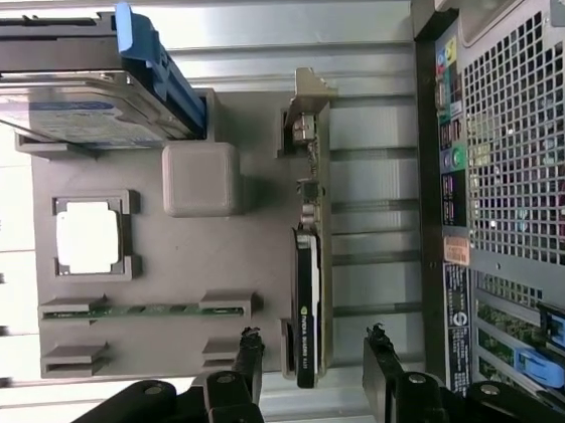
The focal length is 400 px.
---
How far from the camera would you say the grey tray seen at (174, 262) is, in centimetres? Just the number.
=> 29
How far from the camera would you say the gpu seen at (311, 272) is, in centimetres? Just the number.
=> 22
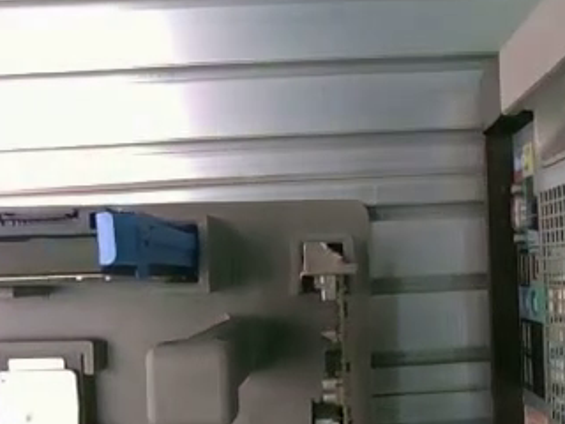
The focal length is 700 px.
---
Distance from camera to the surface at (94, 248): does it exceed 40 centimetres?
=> No
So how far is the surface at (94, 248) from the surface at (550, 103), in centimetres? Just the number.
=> 20
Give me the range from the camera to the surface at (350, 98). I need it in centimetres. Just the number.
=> 38
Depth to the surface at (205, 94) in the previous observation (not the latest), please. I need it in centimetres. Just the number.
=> 25
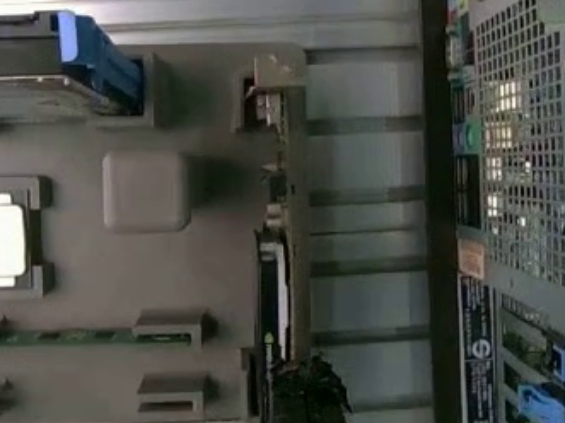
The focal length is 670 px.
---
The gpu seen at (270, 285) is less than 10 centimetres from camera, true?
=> No
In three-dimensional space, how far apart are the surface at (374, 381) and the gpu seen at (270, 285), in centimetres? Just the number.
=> 12
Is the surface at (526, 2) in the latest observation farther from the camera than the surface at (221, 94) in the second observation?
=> No
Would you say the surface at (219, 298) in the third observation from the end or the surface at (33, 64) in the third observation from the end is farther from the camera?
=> surface at (219, 298) in the third observation from the end
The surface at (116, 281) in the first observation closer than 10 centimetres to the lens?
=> No
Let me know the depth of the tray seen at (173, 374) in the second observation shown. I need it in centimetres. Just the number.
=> 23
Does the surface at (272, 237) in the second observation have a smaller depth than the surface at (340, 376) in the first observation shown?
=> No
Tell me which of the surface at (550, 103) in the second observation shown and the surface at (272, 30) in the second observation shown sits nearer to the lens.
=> surface at (550, 103) in the second observation shown
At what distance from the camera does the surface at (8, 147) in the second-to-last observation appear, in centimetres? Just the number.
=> 40
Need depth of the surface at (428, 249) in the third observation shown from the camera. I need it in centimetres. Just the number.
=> 37
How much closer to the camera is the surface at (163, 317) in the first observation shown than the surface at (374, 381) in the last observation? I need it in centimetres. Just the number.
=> 12
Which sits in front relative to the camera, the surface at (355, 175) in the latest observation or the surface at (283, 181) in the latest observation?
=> surface at (283, 181) in the latest observation
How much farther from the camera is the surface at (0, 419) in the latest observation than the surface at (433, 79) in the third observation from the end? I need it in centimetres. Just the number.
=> 9
